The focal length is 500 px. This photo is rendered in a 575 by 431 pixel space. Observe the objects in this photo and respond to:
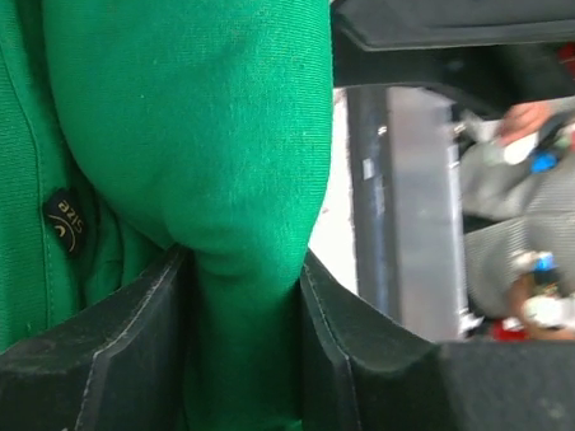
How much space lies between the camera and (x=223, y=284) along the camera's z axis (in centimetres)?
11.5

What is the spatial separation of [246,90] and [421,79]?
15.2 cm

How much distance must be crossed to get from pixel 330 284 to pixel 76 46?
0.263 feet

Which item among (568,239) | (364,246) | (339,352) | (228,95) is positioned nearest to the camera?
(339,352)

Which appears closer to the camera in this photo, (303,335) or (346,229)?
(303,335)

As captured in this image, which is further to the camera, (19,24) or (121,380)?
(19,24)

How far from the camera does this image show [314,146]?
0.369ft

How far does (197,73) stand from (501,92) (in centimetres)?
19.0

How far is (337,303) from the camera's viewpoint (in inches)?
3.83

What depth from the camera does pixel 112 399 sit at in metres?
0.067

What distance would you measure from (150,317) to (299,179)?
43mm

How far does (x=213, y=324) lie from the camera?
118 mm

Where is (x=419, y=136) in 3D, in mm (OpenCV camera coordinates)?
(160, -96, 610)

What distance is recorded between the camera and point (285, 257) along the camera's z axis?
0.367ft

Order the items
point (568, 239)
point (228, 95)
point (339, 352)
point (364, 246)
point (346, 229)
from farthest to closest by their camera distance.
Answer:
point (568, 239) > point (364, 246) > point (346, 229) > point (228, 95) > point (339, 352)

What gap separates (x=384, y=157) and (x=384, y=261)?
95 millimetres

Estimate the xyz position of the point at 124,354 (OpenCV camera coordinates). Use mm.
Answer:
(-24, 20, 72)

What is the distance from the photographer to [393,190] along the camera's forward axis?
1.594 ft

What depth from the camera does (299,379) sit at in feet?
0.402

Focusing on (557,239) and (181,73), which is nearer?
(181,73)

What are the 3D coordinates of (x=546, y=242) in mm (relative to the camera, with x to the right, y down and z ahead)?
(565, 58, 1114)

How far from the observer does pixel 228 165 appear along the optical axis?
0.349ft
